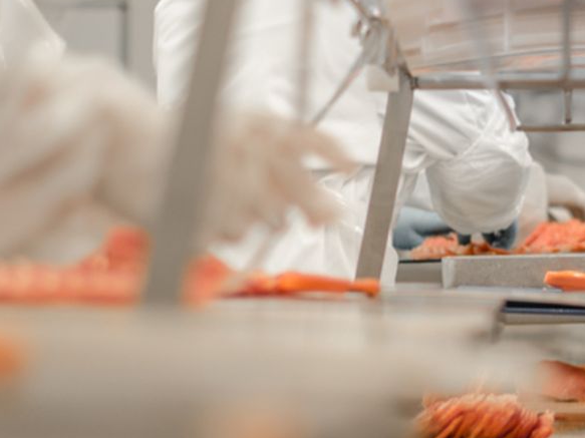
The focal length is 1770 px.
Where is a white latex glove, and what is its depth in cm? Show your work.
Location: (234, 169)
Edge pixels: (112, 143), (340, 207)
Size in the image = sqrt((340 - 112)**2 + (207 - 143)**2) = 237 px
True size ~ 19.3 cm
Distance = focal length * true size / size in the image = 1770 * 19.3 / 237 = 144.1 cm
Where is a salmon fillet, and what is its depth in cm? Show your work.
Location: (483, 421)
Edge pixels: (415, 420), (552, 424)
Size in the image = sqrt((552 - 415)**2 + (424 - 420)**2) = 137 px
True size ~ 14.0 cm
Distance = focal length * true size / size in the image = 1770 * 14.0 / 137 = 180.9 cm
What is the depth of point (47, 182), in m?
1.428
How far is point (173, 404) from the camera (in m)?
1.048
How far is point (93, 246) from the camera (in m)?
1.526
